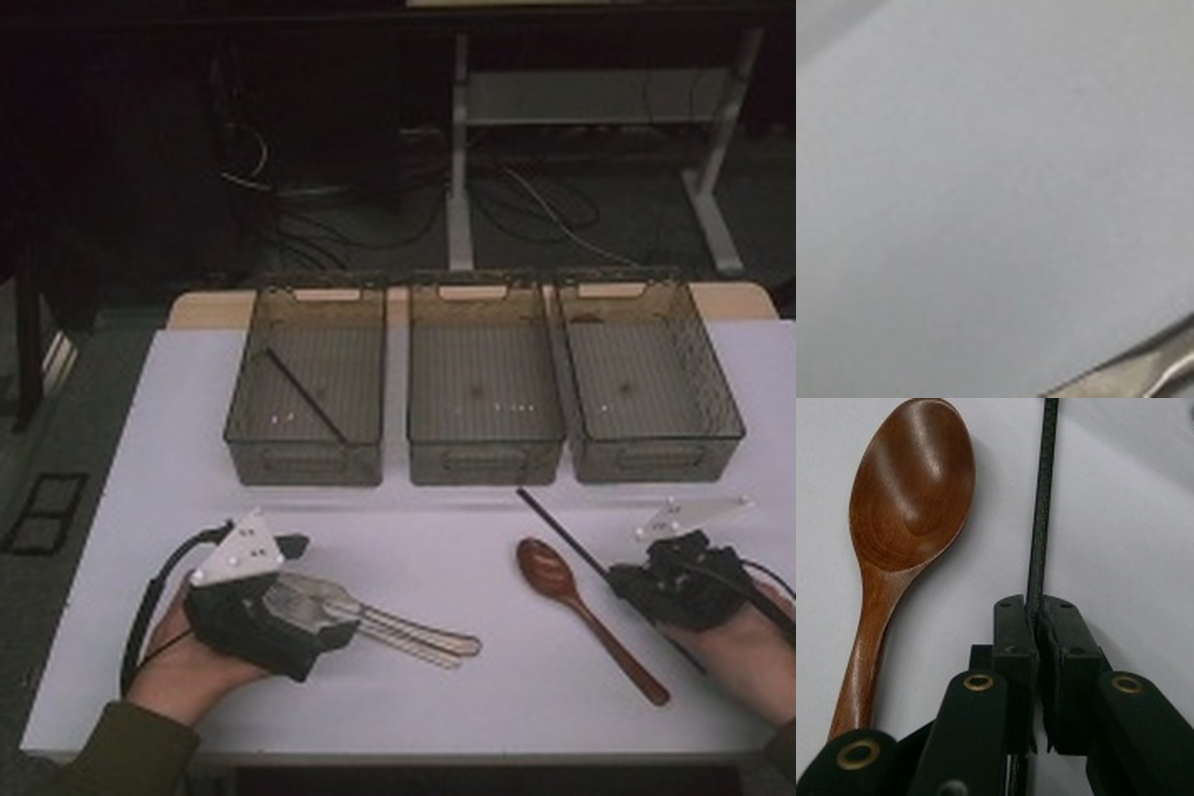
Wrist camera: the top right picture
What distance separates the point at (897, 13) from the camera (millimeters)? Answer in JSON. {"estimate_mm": 221}
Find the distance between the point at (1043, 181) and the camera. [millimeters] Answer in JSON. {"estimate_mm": 185}
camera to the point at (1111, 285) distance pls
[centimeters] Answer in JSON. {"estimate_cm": 16.8}
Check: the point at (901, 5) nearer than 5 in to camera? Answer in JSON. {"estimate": false}
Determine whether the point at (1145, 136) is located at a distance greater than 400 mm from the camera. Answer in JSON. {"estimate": false}
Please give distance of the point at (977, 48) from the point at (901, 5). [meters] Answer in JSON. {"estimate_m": 0.026}
